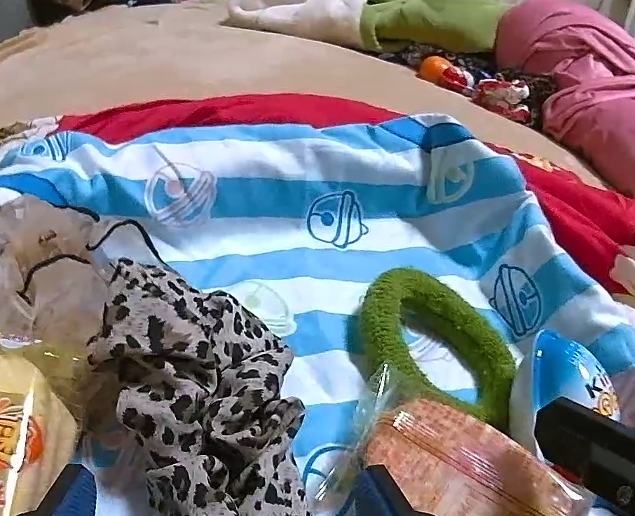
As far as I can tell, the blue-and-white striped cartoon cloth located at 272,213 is 23.1cm from the camera.
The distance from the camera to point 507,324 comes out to 21.7cm.
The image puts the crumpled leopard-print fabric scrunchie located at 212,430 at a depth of 10.6cm.
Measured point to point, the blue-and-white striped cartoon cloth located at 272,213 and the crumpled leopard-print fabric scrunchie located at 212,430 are 14.2cm apart.
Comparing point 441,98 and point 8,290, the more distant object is point 441,98.
